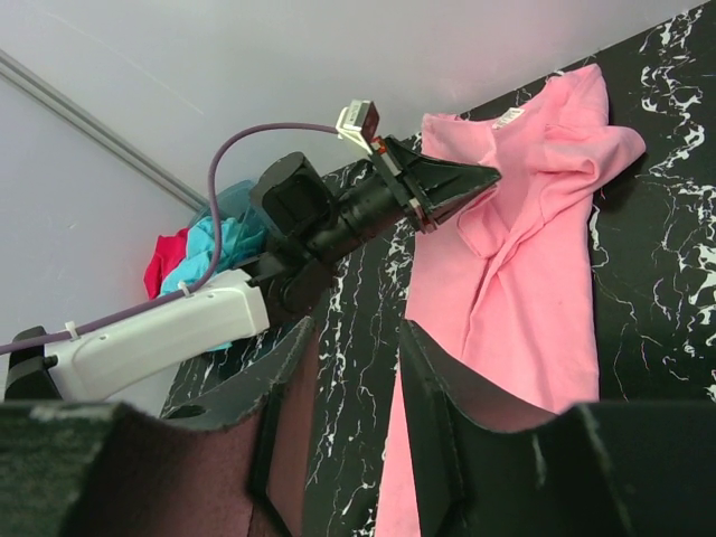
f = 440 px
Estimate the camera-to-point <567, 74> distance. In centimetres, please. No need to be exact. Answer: Its depth is about 56 centimeters.
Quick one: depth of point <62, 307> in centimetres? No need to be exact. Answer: Somewhere near 77 centimeters.
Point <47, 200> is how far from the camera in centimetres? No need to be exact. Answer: Roughly 78 centimeters.
